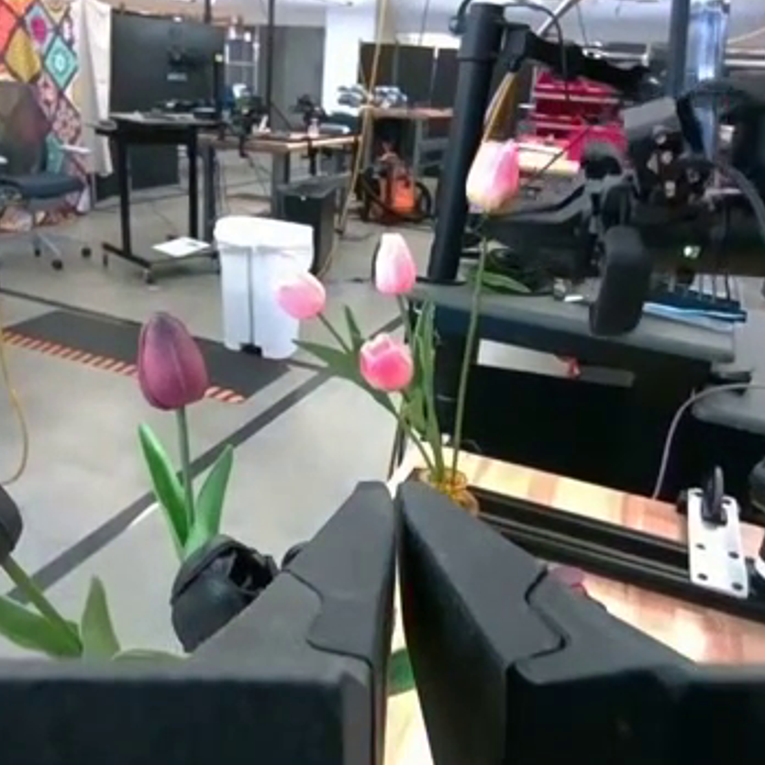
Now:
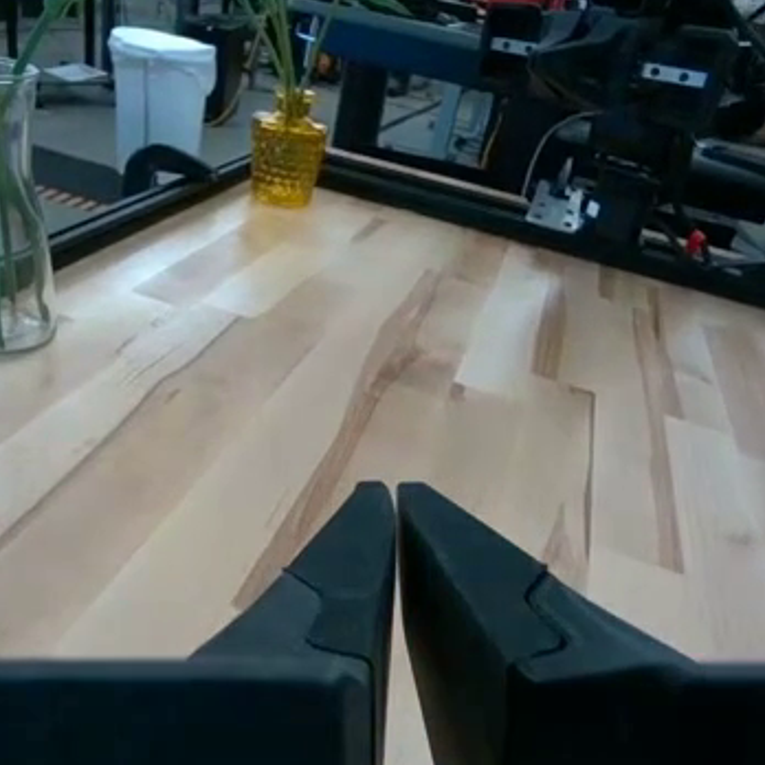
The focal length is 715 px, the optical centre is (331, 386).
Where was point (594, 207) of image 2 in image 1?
[764, 568]
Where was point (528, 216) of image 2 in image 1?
[692, 575]
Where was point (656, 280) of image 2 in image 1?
out of view
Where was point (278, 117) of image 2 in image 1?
hidden
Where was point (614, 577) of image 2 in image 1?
out of view
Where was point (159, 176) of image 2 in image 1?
hidden
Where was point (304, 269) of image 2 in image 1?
hidden
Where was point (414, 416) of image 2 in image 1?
out of view
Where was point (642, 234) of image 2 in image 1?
out of view
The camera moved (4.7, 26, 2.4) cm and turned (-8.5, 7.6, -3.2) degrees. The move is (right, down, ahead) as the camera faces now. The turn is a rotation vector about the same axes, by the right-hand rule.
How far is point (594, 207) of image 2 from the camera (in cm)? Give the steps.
Same point in image 1: (764, 568)
Lens distortion: small
Corrected for the turn = (764, 568) rotated by (8.5, -7.6, 3.2) degrees = (627, 469)
Shift in y = 469 - 207 = 262 px
Pixels from centre = 469 - 386 = 83 px
Depth = (focal length · move down - pixels from centre · move ahead) / shift = (715 · 26 - 83 · 2.4) / 262 = (18590 - 199.2) / 262 = 18390.8 / 262 = 70.2 cm
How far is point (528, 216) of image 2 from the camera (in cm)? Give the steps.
Same point in image 1: (692, 575)
Lens distortion: small
Corrected for the turn = (692, 575) rotated by (8.5, -7.6, 3.2) degrees = (564, 474)
Shift in y = 474 - 216 = 258 px
Pixels from centre = 474 - 386 = 88 px
Depth = (focal length · move down - pixels from centre · move ahead) / shift = (715 · 26 - 88 · 2.4) / 258 = (18590 - 211.2) / 258 = 18378.8 / 258 = 71.2 cm
